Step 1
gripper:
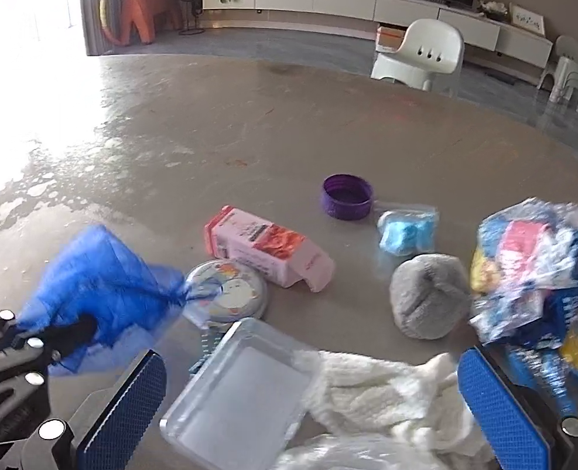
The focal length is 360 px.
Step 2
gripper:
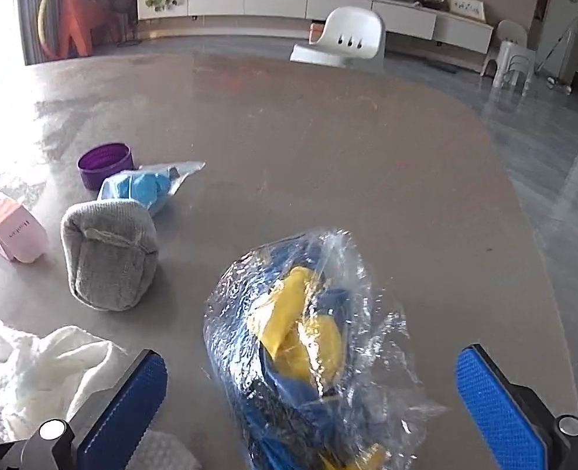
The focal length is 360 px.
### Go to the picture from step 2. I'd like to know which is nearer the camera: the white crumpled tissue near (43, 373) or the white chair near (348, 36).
white crumpled tissue

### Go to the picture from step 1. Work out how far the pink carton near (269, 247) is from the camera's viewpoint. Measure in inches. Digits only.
9.3

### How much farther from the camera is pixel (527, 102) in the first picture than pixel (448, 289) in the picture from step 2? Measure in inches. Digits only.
64.9

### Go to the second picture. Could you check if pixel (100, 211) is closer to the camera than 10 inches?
Yes

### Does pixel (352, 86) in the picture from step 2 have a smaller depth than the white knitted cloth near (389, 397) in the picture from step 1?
No

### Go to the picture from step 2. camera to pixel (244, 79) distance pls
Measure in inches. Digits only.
18.0

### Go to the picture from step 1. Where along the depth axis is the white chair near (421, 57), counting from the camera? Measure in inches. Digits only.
52.4

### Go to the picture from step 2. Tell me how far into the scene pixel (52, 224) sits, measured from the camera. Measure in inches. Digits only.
8.9

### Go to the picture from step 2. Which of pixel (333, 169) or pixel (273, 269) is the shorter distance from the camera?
pixel (273, 269)

